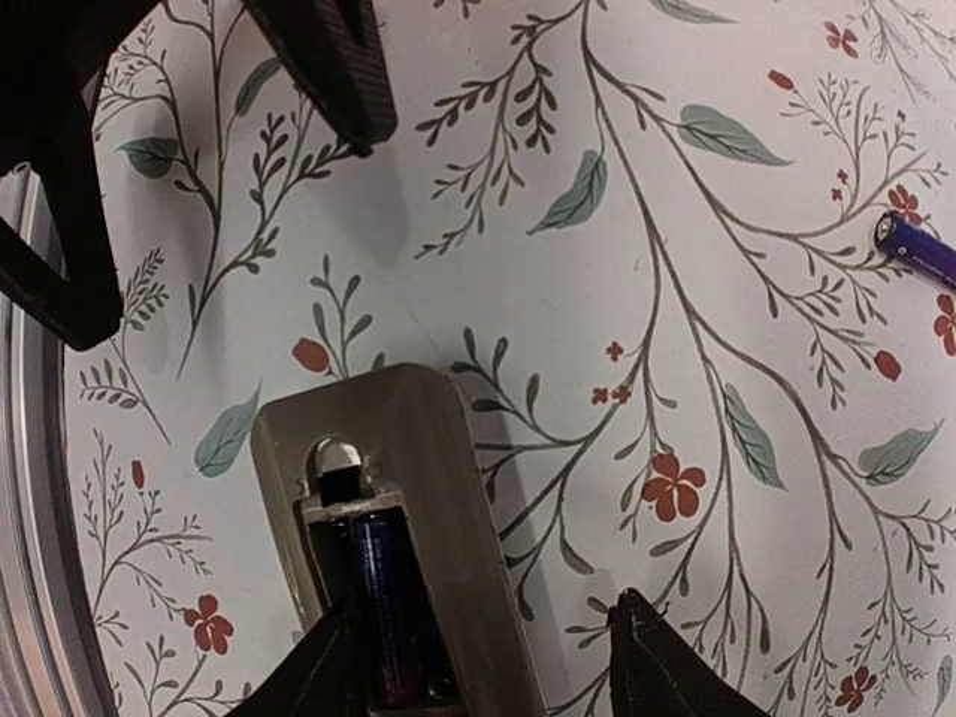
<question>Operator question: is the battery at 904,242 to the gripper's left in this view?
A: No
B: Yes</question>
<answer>A</answer>
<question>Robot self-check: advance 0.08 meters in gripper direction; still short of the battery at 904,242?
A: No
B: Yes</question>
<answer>A</answer>
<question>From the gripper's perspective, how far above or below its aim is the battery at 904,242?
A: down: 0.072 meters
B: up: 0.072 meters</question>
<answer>B</answer>
